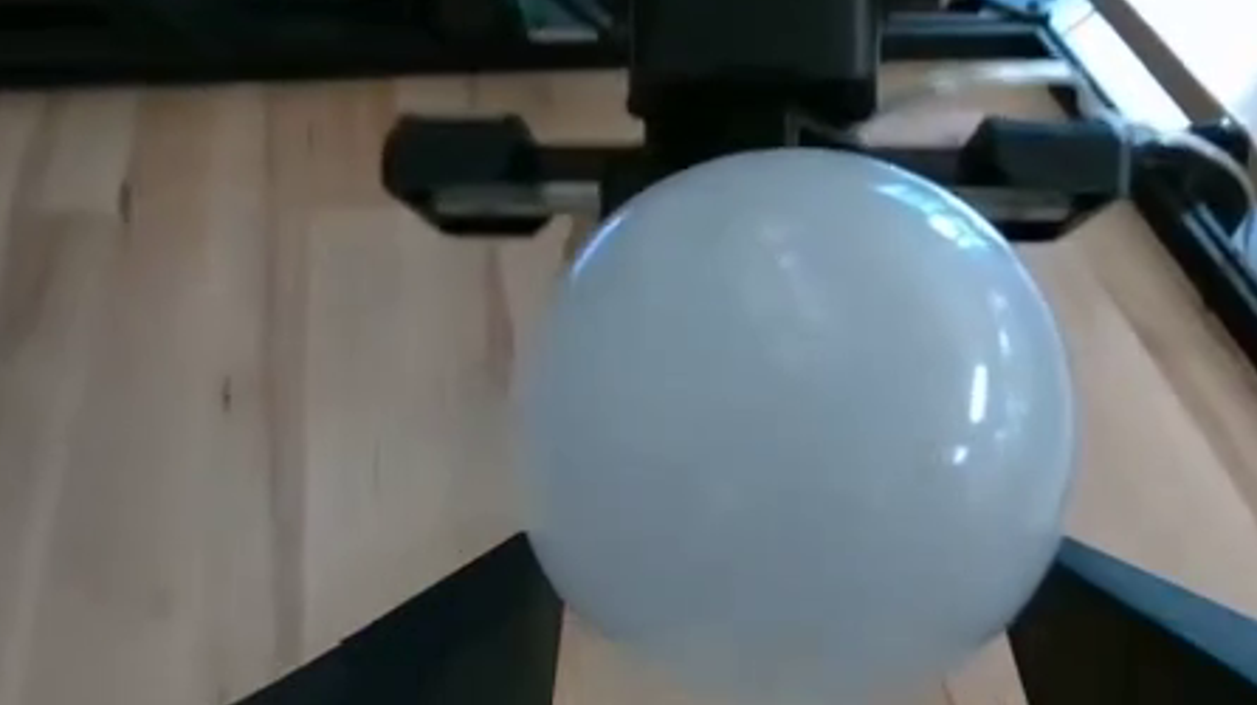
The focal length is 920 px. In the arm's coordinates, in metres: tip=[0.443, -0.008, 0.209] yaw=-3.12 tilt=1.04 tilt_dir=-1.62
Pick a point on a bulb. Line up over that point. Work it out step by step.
Bulb: pixel (787, 421)
Going straight down, the gripper lands at: (793, 566)
Error right in the picture ≈ -0.006 m
Error up in the picture ≈ -0.003 m
Picture right, in the arm's axes = (cos(yaw), sin(yaw)) = (cos(-3.12), sin(-3.12)) = (-1.000, -0.022)
Picture up, in the arm's axes = (-sin(yaw), cos(yaw)) = (0.022, -1.000)
Move = error right × picture right + error up × picture up = -0.006 × (-1.000, -0.022) + (-0.003) × (0.022, -1.000) = (0.006, 0.003) m
Goal = tip + move = (0.443, -0.008) + (0.006, 0.003) = (0.449, -0.005) m
Length of the move = √(0.006² + 0.003²) = 0.007 m
Already lined up (within 0.02 m)? 0.007 < 0.02, so yes
